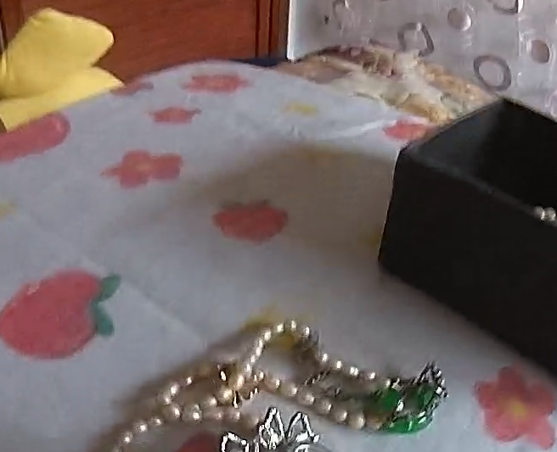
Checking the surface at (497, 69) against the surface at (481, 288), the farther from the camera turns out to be the surface at (497, 69).
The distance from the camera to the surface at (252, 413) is 6.2 inches.
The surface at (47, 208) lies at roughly 9.9 inches from the camera.
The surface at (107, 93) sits 15.6 inches from the camera.
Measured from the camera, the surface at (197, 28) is 44.4 inches away.
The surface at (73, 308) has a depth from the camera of 7.6 inches.
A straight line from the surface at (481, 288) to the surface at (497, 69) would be 78.2 inches long.
